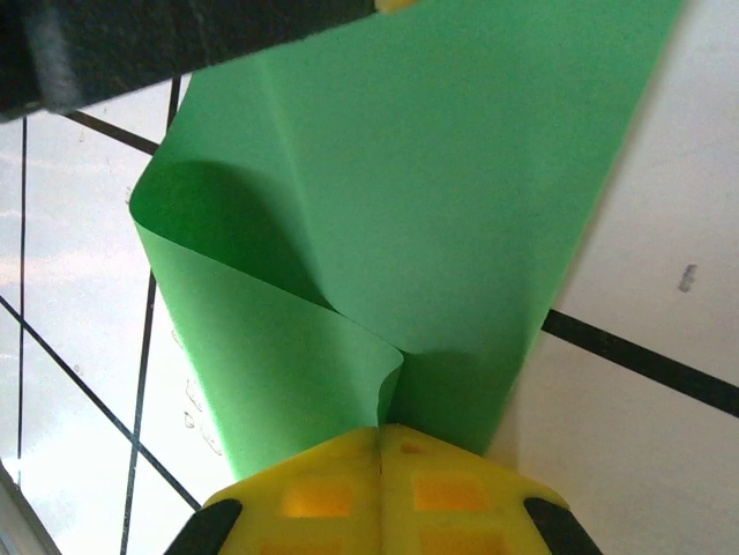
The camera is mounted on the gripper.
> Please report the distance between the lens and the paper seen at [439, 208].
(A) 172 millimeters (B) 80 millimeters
B
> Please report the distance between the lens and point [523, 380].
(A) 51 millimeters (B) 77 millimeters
B
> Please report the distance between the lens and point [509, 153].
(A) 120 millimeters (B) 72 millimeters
B
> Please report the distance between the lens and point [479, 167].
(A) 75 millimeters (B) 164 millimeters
A
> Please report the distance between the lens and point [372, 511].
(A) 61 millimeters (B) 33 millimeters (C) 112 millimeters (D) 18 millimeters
A
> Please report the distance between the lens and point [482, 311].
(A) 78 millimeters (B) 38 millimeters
A
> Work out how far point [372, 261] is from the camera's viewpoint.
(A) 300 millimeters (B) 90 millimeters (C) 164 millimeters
B
